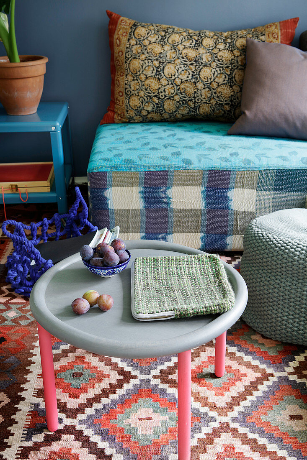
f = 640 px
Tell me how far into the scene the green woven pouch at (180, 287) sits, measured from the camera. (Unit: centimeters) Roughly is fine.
168 centimeters

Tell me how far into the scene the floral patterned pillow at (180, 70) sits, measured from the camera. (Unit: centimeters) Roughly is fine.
290 centimeters

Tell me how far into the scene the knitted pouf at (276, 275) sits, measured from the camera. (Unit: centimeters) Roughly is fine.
199 centimeters

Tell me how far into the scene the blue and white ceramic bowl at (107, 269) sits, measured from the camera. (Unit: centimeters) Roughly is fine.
173 centimeters

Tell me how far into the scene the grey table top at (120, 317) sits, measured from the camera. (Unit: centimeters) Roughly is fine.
162 centimeters

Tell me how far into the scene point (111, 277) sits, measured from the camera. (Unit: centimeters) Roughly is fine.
178 centimeters

